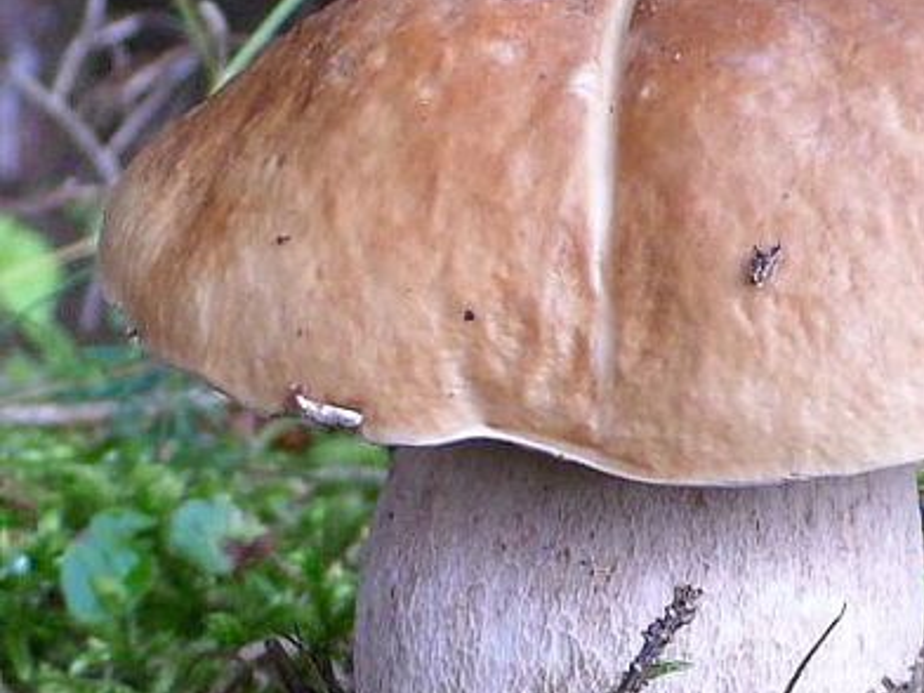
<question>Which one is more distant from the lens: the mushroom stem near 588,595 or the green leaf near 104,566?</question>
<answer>the green leaf</answer>
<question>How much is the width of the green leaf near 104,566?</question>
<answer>approximately 1.4 cm</answer>
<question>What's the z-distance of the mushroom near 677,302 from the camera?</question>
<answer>approximately 25.8 cm</answer>
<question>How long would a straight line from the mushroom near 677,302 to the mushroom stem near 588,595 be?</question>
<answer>approximately 4.7 cm</answer>
